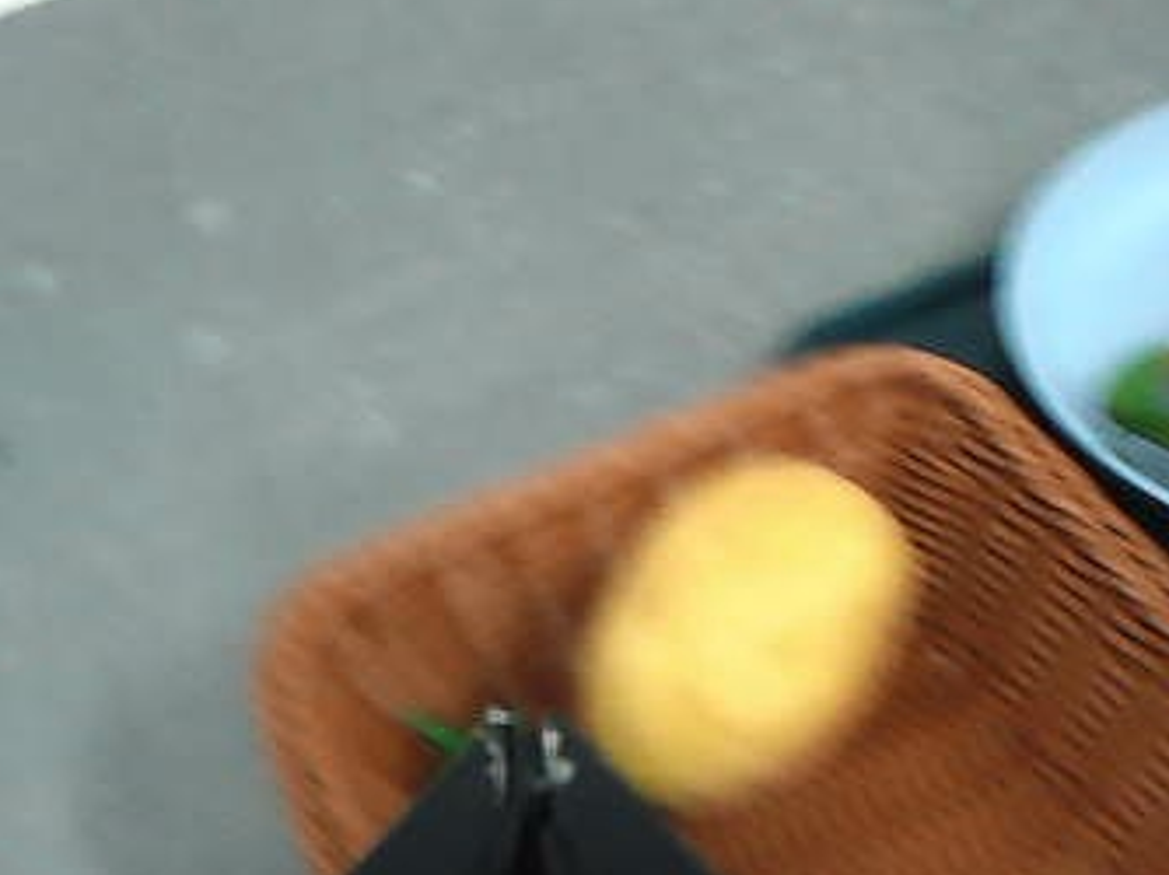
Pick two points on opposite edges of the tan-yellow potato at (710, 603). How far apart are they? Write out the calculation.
Real size ≈ 6.4 cm
Endpoints: (636, 539), (847, 723)
Size in pixels = √((847 − 636)² + (723 − 539)²) = 280 px
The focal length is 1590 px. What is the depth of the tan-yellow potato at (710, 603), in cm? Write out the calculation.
Distance = focal length × real size ÷ size in pixels = 1590 × 6.4 ÷ 280 = 36.3 cm
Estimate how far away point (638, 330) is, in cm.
52.1
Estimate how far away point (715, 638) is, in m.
0.35
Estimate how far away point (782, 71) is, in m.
0.60
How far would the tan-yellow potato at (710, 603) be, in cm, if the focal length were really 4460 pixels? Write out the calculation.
Distance = focal length × real size ÷ size in pixels = 4460 × 6.4 ÷ 280 = 101.9 cm
